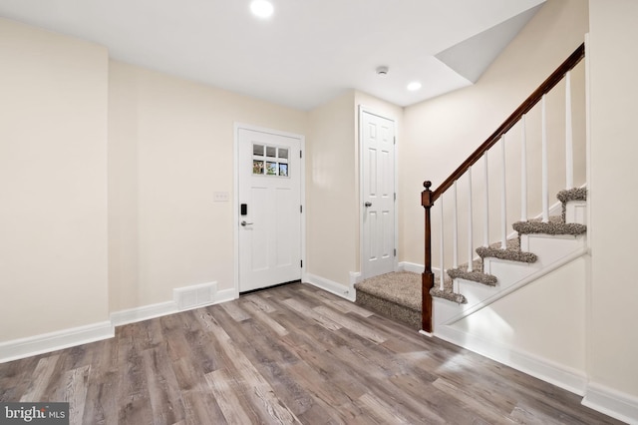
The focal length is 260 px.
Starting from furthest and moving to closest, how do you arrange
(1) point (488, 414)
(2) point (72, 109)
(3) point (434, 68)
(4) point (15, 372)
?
(3) point (434, 68), (2) point (72, 109), (4) point (15, 372), (1) point (488, 414)

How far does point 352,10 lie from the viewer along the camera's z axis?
191 cm

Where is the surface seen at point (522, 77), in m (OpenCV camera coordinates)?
(2.10, -1.39, 2.66)

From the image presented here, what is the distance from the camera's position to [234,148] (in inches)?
128

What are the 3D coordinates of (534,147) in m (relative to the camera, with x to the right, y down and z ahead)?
(2.15, -0.65, 2.56)

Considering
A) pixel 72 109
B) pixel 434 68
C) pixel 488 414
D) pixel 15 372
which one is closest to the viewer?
pixel 488 414

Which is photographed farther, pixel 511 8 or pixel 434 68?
pixel 434 68

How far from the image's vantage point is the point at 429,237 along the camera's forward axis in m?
2.35

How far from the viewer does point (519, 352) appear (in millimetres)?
1832

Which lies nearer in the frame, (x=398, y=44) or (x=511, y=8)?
(x=511, y=8)

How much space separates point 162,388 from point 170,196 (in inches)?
73.7

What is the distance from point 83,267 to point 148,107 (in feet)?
5.50

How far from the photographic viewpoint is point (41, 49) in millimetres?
2088

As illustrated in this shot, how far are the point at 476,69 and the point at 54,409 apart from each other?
4538 mm

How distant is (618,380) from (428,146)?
2.81 meters

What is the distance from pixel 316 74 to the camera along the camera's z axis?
2.84 metres

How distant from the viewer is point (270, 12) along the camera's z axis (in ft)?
6.33

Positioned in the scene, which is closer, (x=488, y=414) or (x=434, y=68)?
(x=488, y=414)

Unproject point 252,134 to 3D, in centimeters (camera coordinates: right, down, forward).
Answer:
(-88, -104, 342)

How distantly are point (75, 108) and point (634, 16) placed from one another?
12.6 feet

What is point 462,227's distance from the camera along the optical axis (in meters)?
3.25

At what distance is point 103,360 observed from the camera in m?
1.97

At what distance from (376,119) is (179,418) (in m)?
3.45
